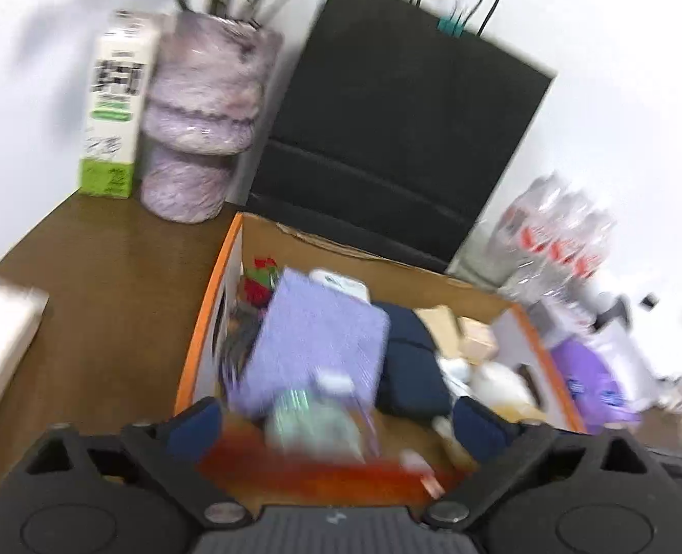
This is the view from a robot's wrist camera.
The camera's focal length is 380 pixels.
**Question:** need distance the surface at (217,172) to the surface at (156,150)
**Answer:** 77 mm

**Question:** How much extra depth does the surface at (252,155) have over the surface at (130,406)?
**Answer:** 240 mm

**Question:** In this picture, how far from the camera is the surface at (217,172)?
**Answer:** 408 mm

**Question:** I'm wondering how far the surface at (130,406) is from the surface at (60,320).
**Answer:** 102 mm

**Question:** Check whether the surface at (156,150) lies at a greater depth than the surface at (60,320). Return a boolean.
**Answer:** true

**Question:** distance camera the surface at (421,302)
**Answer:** 403 mm

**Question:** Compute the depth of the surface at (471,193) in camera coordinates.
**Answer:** 401 mm

